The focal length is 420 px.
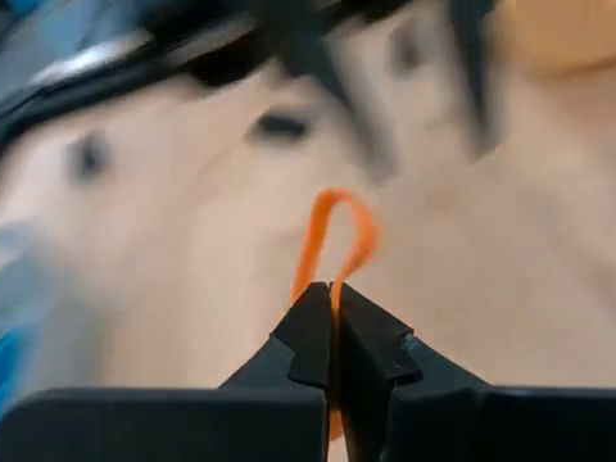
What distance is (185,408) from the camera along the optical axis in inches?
1.35

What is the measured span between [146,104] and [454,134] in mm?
343

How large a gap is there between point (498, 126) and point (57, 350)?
1.114 ft

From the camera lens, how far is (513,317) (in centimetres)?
22.5

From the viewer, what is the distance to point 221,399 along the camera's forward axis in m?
0.03

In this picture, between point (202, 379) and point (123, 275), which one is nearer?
point (202, 379)

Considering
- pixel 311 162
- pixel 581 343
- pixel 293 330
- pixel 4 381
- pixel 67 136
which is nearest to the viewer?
pixel 293 330

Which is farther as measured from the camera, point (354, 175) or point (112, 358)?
point (354, 175)

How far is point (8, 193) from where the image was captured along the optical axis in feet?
1.41

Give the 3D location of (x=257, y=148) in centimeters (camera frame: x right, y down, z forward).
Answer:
(-4.6, -7.4, 37.3)

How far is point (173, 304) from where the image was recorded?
0.936 feet

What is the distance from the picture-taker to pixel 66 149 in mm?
457

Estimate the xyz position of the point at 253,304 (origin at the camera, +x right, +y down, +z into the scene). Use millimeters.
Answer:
(-36, 48, 270)

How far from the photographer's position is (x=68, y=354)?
0.837ft

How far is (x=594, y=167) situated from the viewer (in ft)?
0.89

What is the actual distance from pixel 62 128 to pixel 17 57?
3.05 meters

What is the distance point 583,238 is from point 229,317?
0.715 ft

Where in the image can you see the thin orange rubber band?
[331,262]
